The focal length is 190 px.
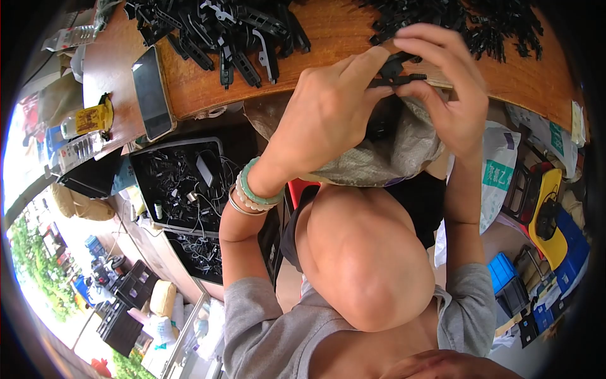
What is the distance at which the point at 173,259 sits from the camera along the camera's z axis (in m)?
1.63

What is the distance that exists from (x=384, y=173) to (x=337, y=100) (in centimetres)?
20.9

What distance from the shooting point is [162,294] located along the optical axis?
173.2 centimetres

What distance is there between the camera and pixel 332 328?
0.14m

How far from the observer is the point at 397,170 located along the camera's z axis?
0.32m

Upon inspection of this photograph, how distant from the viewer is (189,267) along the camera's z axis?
1.00 meters

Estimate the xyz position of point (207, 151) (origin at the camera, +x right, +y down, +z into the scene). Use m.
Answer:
(-0.330, -0.130, 0.631)

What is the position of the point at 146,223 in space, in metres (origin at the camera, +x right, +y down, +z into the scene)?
(-1.010, 0.231, 0.963)

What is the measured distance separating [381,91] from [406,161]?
205 millimetres

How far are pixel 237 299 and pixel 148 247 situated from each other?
7.119ft

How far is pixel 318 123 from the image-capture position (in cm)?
12.2

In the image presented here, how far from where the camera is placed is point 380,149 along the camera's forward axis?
1.241 feet

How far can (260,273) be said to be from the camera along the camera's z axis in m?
0.24

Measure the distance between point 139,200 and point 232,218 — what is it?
1.12 m

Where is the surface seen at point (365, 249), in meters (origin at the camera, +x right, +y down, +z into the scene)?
(0.047, 0.044, 0.131)

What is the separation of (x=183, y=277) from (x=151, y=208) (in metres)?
1.50

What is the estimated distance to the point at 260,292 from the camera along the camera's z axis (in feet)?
0.71
